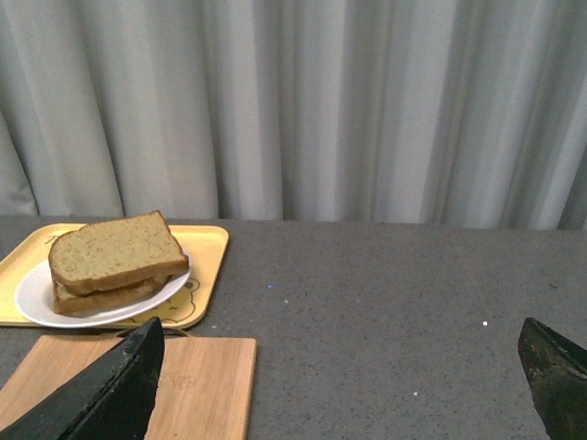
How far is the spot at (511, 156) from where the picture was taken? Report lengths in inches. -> It's roughly 26.4 in from the lens.
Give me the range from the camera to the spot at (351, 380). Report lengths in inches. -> 17.1 in.
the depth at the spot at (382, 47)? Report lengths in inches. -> 25.0 in from the camera.
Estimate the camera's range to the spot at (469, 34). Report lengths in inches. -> About 24.2 in from the camera.
